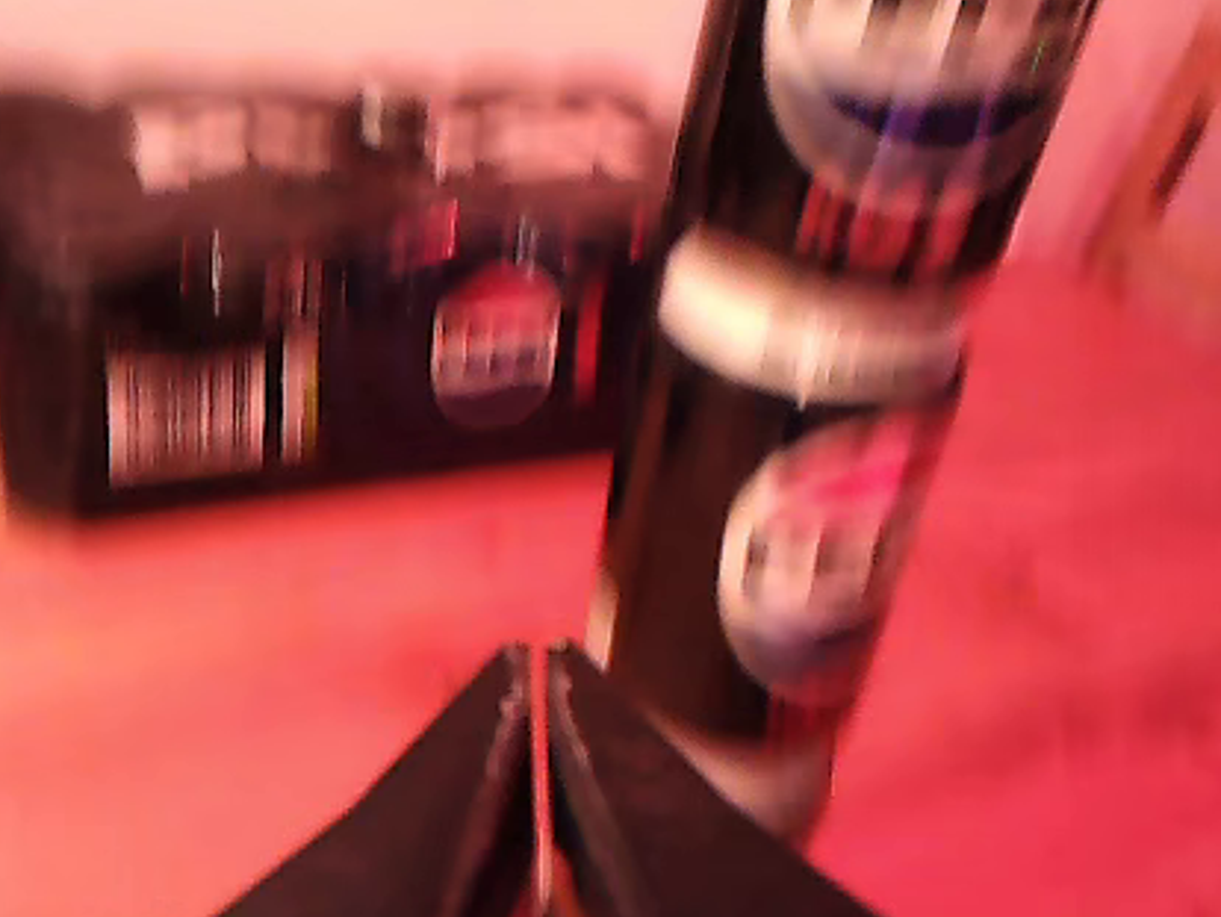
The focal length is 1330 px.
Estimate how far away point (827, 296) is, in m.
0.236
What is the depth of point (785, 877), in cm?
8.6
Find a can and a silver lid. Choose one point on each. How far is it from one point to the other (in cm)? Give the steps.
Can: pixel (797, 408), depth ≈ 24.6 cm
Silver lid: pixel (809, 340), depth ≈ 24.0 cm
Gap in the image plane ≈ 1.2 cm
Depth gap = 24.6 - 24.0 = 0.6 cm
Total distance = sqrt(gap in the image plane^2 + depth gap^2) = sqrt(1.2^2 + 0.6^2) = 1.3 cm
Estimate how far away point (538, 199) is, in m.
0.596
